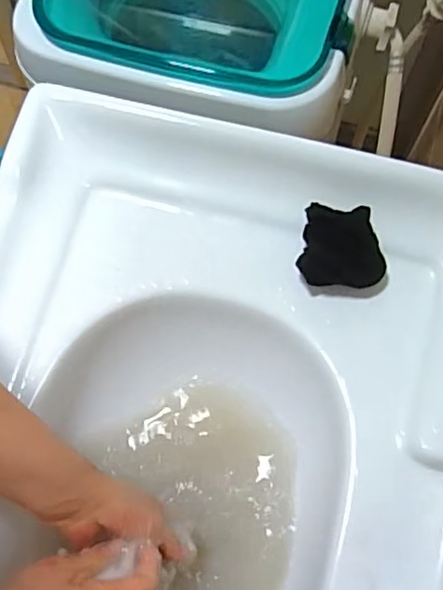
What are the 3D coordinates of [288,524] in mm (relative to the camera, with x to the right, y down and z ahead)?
(63, 215, 501)

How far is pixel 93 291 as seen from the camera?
0.516m

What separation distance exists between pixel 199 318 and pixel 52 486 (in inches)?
8.27

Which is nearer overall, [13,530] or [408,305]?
[13,530]

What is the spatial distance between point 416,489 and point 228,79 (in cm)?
47.0

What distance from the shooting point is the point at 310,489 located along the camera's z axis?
0.509 metres

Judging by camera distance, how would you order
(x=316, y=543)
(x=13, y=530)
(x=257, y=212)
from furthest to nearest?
1. (x=257, y=212)
2. (x=316, y=543)
3. (x=13, y=530)

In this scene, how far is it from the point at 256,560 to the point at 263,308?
0.769ft

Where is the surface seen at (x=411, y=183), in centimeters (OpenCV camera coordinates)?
(16.7, -9.4, 52.9)

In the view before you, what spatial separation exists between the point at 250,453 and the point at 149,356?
0.136 m

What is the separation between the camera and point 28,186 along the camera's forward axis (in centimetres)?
53.0

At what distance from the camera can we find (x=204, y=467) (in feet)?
1.746

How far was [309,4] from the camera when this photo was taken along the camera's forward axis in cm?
89.0

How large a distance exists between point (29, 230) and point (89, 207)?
5.9 cm

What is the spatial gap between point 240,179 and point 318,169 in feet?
0.229

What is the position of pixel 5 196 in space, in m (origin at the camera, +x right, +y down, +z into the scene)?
(-0.191, -0.083, 0.518)

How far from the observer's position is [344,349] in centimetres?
51.4

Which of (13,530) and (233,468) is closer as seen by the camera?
(13,530)

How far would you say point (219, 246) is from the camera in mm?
537

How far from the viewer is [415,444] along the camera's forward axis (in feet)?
1.533

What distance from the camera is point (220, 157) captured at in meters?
0.540

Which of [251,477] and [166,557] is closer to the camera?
[166,557]

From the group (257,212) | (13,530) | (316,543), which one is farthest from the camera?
(257,212)
